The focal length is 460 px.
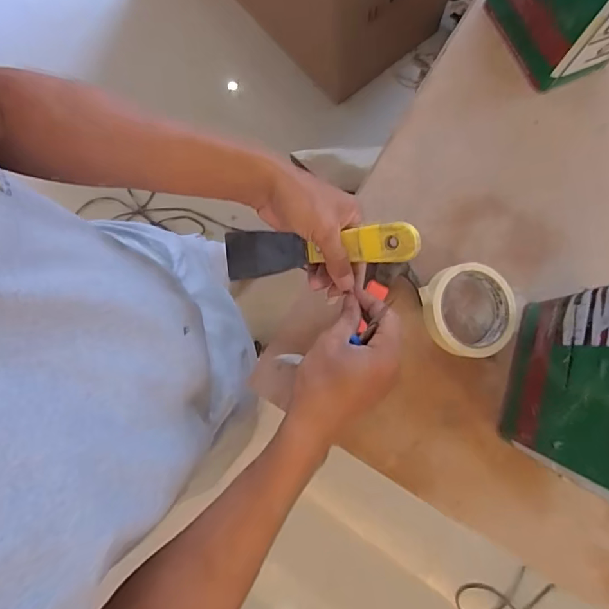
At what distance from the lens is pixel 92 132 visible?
0.351 m

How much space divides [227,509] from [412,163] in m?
0.396

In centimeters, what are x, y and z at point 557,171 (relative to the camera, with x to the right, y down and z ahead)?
(30.2, -16.1, 51.7)

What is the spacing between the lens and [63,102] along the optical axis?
34.0 cm

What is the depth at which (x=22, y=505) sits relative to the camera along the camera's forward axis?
0.675ft

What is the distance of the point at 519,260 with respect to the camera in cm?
51.8

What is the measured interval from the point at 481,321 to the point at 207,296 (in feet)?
1.052

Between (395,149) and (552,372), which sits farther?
(395,149)

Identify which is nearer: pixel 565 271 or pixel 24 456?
pixel 24 456

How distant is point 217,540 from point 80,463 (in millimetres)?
157

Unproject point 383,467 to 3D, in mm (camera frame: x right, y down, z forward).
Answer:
(83, 161, 504)

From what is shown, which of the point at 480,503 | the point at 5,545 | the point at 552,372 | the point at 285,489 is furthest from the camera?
the point at 480,503

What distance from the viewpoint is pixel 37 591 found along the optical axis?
20.7cm

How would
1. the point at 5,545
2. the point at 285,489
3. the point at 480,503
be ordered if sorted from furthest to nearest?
the point at 480,503 → the point at 285,489 → the point at 5,545

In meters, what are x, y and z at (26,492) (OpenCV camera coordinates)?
(-0.113, 0.074, 0.209)

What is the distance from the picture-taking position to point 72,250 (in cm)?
29.9

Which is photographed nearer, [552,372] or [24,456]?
[24,456]

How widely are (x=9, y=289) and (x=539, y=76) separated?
0.592m

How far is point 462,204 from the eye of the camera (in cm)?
51.9

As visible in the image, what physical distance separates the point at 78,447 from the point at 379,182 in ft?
1.315

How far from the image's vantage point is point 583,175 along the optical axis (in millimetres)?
513

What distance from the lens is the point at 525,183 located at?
51.9cm

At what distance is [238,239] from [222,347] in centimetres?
14.1
